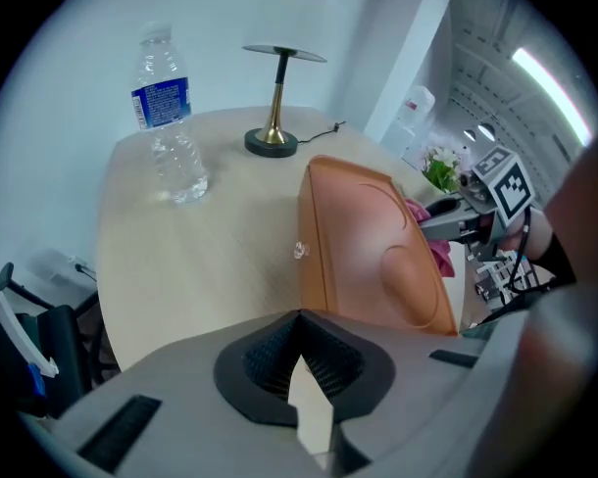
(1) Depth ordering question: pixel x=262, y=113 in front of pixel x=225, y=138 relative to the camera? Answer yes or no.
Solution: No.
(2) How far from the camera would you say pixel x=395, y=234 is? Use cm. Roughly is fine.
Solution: 15
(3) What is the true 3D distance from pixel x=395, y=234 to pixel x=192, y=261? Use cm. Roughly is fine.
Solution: 24
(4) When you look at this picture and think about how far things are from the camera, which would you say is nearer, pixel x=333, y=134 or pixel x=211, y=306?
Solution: pixel x=211, y=306
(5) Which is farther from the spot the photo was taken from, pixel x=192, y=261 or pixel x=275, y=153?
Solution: pixel x=275, y=153
